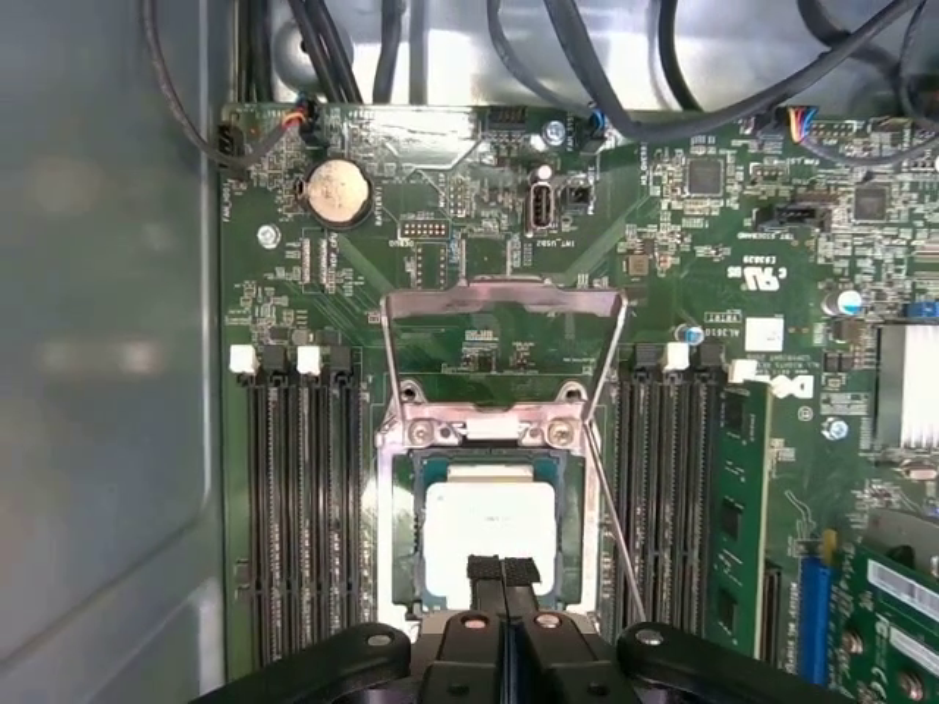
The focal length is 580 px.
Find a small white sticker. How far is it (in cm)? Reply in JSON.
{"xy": [765, 333], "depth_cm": 20.1}
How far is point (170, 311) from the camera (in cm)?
16.7
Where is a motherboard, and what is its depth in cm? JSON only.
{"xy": [389, 272], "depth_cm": 19.6}
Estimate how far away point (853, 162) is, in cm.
18.4
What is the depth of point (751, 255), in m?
0.200
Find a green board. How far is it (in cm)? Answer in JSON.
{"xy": [725, 233], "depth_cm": 19.9}
